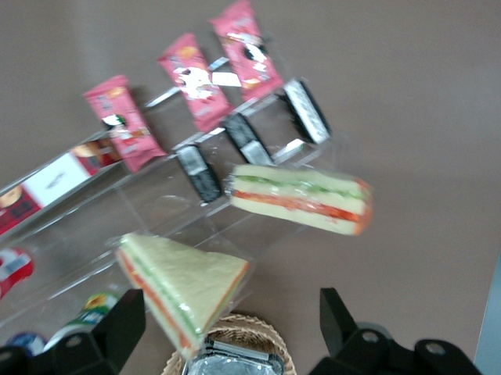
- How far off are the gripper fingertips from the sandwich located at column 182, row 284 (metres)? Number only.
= 0.161
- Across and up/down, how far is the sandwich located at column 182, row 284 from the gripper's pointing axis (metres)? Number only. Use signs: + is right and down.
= (-0.062, 0.060)
